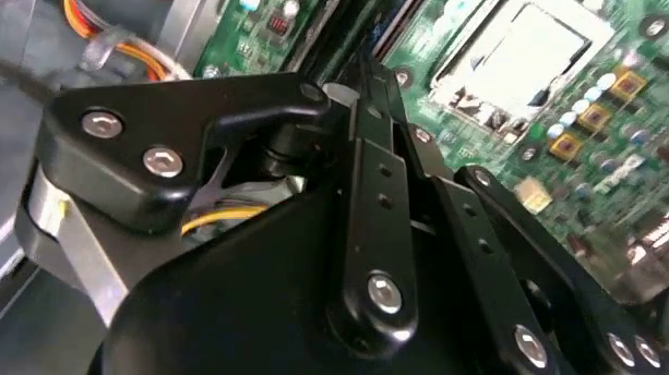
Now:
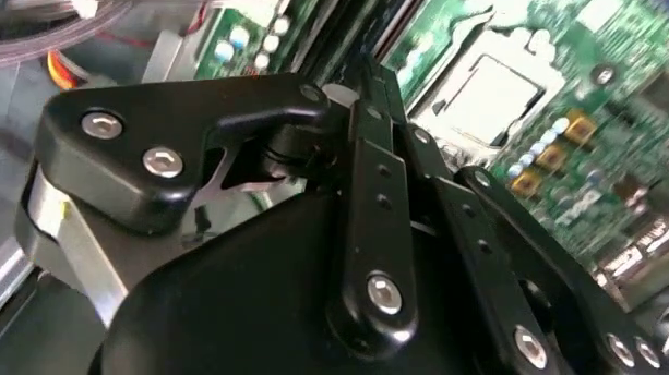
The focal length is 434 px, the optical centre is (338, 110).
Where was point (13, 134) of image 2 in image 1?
[27, 76]
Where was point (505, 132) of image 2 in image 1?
[546, 89]
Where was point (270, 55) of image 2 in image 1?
[299, 1]
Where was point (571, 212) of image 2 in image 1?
[610, 178]
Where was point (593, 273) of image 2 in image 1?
[629, 245]
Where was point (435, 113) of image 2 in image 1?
[473, 68]
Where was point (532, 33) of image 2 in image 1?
out of view
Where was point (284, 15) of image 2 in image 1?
out of view
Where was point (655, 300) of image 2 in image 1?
out of view
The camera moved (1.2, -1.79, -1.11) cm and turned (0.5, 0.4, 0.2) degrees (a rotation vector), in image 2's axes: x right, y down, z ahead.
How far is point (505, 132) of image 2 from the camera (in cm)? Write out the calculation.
Same point in image 1: (546, 89)
Lens distortion: small
Corrected for the turn = (546, 89) rotated by (-0.5, -0.4, -0.2) degrees = (542, 92)
Parallax in y = 92 - 132 = -40 px
Pixels from centre = 92 - 110 = -18 px
Depth = (focal length * move down - pixels from centre * move ahead) / parallax = (434 * (-1.79) - (-18) * (-1.11)) / (-40) = (-776.86 - 19.98) / (-40) = -796.84 / (-40) = 19.9 cm
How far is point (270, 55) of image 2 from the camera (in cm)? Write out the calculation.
Same point in image 1: (299, 1)
Lens distortion: small
Corrected for the turn = (299, 1) rotated by (-0.5, -0.4, -0.2) degrees = (296, 5)
Parallax in y = 5 - 55 = -50 px
Pixels from centre = 5 - 110 = -105 px
Depth = (focal length * move down - pixels from centre * move ahead) / parallax = (434 * (-1.79) - (-105) * (-1.11)) / (-50) = (-776.86 - 116.55) / (-50) = -893.41 / (-50) = 17.9 cm
